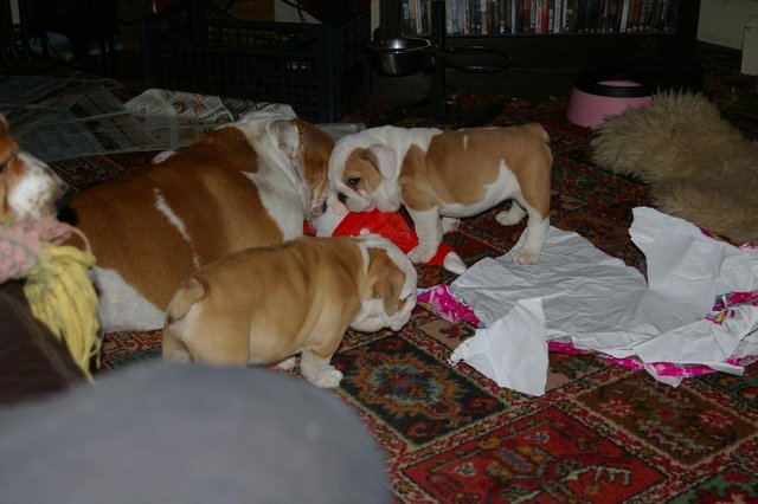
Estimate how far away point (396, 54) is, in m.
2.395
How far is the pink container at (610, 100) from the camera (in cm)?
246.8
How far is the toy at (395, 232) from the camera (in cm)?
179.0
